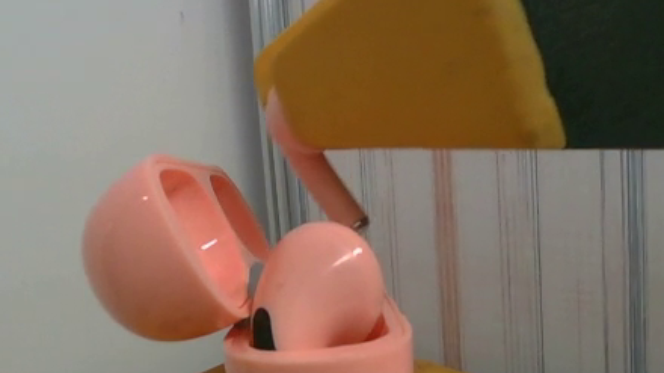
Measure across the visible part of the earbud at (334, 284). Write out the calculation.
True size ≈ 1.5 cm
Opposite edges: (255, 289), (383, 281)
Size in pixels = sqrt((383 - 255)^2 + (289 - 281)^2) = 128 px
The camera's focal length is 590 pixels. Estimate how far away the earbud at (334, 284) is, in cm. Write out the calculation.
Distance = focal length * true size / size in pixels = 590 * 1.5 / 128 = 6.9 cm
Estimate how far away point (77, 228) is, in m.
0.672
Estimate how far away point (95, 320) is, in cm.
69.5
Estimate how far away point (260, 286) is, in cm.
6.7
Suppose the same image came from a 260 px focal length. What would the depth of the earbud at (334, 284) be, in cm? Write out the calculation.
Distance = focal length * true size / size in pixels = 260 * 1.5 / 128 = 3.0 cm
